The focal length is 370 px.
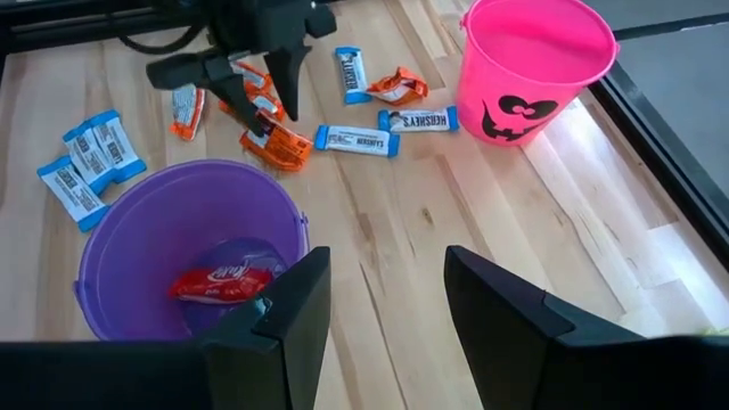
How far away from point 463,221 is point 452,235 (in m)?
0.020

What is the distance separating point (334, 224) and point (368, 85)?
0.643 ft

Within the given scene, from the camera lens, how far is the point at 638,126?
440 mm

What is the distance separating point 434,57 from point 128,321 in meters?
0.455

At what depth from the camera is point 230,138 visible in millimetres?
430

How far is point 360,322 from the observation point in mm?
342

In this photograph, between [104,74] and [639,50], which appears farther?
[639,50]

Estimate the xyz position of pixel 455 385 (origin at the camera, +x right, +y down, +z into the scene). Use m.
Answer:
(0.080, 0.159, 0.321)

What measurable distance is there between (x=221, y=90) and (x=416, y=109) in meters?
0.224

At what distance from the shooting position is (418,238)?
38.2 centimetres

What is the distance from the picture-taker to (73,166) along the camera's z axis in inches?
15.27

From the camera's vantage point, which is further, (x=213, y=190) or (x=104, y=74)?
(x=104, y=74)

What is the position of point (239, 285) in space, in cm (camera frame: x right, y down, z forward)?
(-11.0, 7.3, 33.1)

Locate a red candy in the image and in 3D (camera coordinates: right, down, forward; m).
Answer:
(222,279), at (-0.126, 0.068, 0.331)

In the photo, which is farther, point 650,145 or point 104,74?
point 104,74

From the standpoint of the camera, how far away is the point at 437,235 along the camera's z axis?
1.261ft

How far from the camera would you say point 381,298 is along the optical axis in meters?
0.353

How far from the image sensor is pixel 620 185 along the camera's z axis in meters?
0.420
